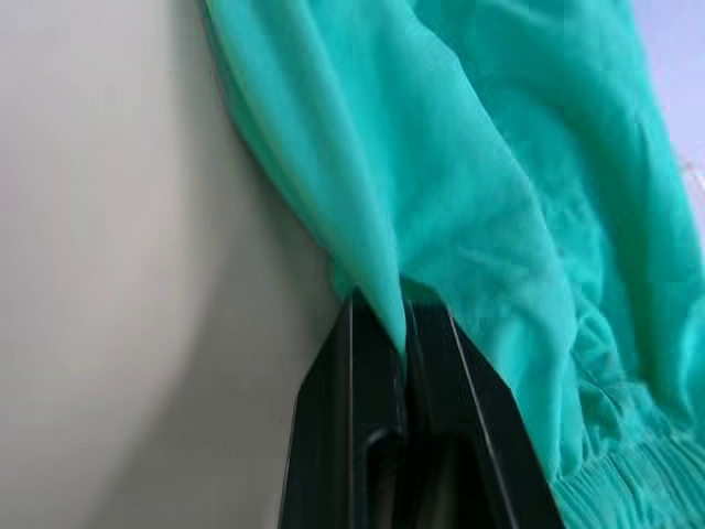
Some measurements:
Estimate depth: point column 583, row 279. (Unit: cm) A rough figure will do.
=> 13
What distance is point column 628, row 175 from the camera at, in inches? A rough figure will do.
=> 5
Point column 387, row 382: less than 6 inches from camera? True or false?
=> true
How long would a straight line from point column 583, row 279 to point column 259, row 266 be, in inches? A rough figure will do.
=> 4
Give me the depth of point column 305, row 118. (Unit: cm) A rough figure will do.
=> 8
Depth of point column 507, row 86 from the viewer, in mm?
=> 129
